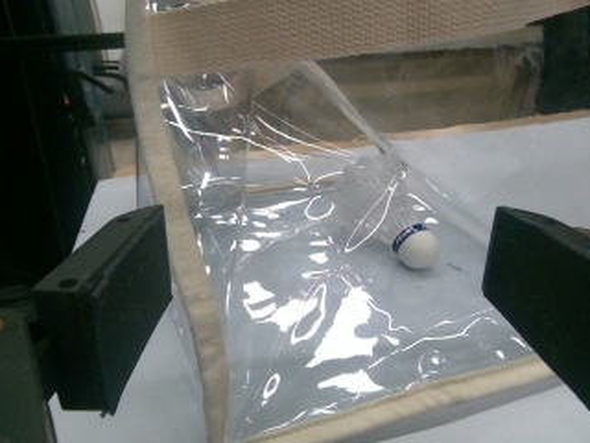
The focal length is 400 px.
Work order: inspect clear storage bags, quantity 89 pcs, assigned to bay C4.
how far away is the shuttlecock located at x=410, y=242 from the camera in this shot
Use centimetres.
Roughly 28.5 cm
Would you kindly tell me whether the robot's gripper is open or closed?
The gripper is open, with its two black fingers held apart.
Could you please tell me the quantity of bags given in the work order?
89 pcs
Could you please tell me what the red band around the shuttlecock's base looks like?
The band around the shuttlecock's base is actually blue, with some light markings on it.
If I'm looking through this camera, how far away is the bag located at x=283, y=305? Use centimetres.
Roughly 24.3 cm
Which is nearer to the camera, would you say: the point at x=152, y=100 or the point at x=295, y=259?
The point at x=152, y=100
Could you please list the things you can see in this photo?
I can see a clear plastic bag with beige trim, a shuttlecock, a pale surface and two black gripper fingers.
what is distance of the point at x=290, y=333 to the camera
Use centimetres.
Roughly 22.5 cm
